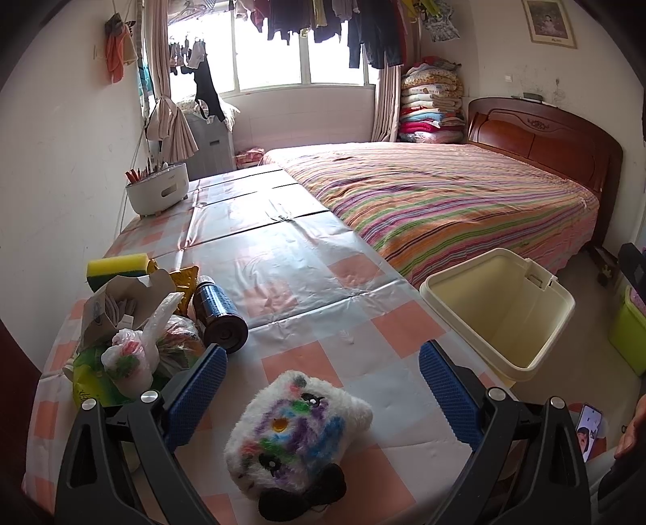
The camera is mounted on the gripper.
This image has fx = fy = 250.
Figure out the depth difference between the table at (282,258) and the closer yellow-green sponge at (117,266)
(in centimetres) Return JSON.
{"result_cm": 13.4}
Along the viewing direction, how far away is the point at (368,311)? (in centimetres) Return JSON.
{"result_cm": 25.4}
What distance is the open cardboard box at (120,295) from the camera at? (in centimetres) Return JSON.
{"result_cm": 16.5}
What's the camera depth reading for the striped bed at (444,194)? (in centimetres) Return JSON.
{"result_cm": 52.5}
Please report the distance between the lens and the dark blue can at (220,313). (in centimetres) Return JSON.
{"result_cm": 19.9}
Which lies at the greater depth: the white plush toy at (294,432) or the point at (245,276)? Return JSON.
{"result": "point at (245,276)"}
